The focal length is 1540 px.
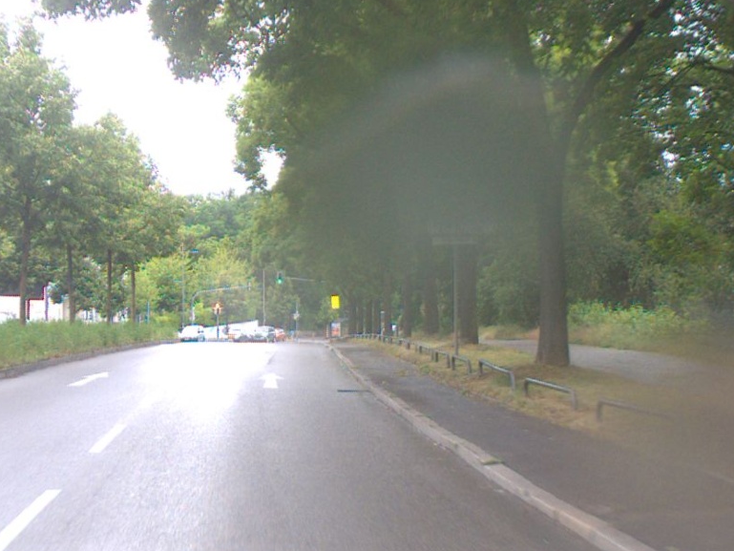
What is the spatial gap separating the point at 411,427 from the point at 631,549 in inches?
352

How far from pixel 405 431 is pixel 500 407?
8.06 feet

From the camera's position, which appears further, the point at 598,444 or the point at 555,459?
the point at 598,444

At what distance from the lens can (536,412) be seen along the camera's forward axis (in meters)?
18.3

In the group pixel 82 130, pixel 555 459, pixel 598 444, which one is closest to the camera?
pixel 555 459

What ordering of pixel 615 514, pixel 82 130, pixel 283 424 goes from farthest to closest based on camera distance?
pixel 82 130, pixel 283 424, pixel 615 514

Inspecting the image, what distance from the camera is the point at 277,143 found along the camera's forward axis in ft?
147

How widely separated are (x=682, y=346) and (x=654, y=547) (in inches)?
1015

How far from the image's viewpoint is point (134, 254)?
54675 mm

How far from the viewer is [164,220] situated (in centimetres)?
5587

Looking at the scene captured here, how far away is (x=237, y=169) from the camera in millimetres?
45294

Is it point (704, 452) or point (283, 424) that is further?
point (283, 424)

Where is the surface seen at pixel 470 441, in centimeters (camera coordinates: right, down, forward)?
(98, 153, 1496)

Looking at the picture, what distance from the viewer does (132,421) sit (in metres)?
18.2

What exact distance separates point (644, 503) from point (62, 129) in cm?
2944

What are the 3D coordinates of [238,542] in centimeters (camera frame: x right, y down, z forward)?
(-81, 160, 962)

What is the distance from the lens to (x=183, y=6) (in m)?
24.7

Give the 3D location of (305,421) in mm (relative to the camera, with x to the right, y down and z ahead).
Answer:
(-743, 1688, 18717)

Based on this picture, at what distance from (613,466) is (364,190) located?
34.8m

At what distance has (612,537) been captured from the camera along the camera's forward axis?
31.3 feet

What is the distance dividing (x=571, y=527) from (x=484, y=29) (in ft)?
39.8

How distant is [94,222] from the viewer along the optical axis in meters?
46.2
